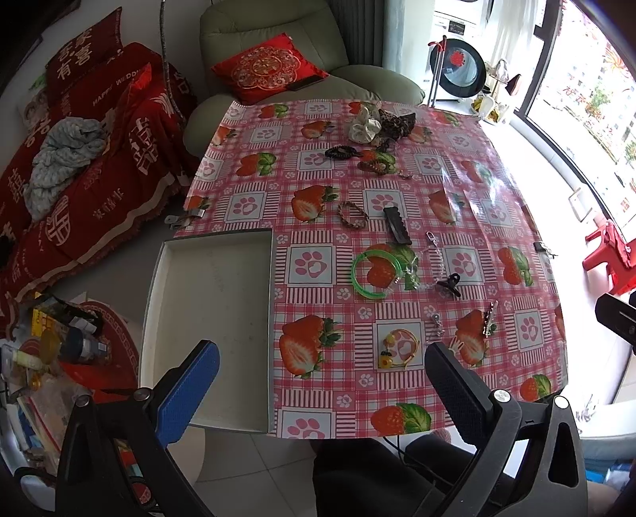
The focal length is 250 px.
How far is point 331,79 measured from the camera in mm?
846

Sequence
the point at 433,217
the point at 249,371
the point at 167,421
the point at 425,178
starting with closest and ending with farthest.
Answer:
the point at 167,421 → the point at 249,371 → the point at 433,217 → the point at 425,178

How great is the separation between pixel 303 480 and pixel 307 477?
0.076ft

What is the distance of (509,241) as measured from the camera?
37.4cm

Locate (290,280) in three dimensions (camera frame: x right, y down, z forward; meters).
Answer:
(-0.045, 0.013, 0.363)

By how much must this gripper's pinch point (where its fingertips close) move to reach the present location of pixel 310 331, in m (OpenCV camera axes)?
(-0.014, 0.047, 0.201)

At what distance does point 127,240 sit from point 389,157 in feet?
4.282

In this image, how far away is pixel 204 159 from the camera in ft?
1.576

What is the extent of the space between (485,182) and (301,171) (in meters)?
0.413

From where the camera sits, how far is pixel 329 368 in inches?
12.19

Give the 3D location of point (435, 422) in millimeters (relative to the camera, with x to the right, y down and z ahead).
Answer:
(158, 206, 264)

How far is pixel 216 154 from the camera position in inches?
19.90

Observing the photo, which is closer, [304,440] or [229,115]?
[229,115]

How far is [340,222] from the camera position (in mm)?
403

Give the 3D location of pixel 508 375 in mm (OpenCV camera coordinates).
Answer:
(295, 162, 277)

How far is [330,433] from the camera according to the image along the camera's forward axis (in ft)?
0.883

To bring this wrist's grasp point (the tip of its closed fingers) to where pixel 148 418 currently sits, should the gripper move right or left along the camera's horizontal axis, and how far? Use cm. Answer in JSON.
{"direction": "left", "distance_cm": 5.6}

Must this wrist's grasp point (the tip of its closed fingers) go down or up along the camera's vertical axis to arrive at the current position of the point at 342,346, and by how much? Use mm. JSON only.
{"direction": "down", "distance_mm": 66}

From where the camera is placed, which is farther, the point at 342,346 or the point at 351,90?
the point at 351,90

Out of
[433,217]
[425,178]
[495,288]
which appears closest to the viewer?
[495,288]

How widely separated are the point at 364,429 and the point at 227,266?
0.313 meters

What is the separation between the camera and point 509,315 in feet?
1.040

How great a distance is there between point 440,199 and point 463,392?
0.431m

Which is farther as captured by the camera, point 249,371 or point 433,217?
point 433,217

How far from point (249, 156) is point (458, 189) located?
460mm

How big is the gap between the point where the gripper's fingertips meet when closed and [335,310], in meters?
0.213

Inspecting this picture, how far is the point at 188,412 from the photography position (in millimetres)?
77
